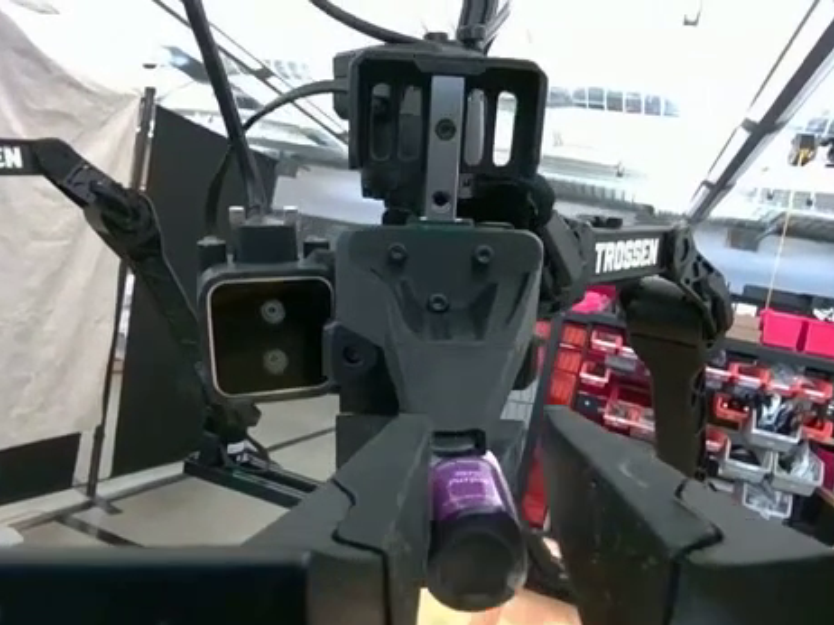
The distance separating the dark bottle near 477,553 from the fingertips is 1 inch.
